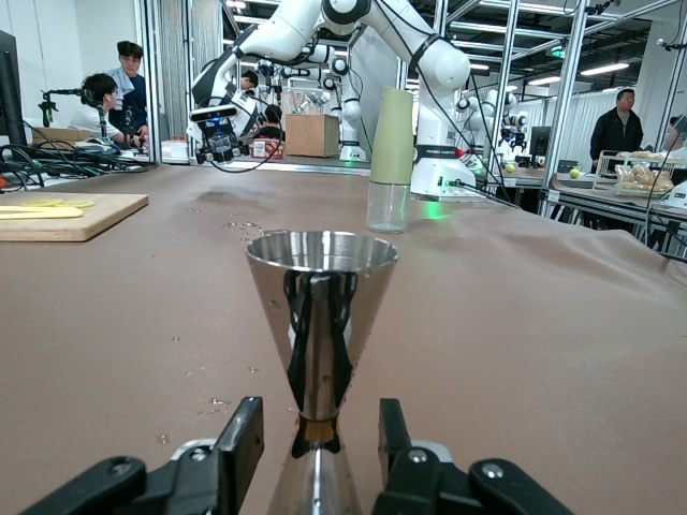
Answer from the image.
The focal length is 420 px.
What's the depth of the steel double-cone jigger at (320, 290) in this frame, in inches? Approximately 4.4 in.
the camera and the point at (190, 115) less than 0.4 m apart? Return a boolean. false
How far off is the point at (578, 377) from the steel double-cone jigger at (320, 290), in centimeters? That's roughly 24.9 cm.
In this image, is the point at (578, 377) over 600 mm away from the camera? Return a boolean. false
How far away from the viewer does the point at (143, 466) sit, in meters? It's about 0.111 m away.
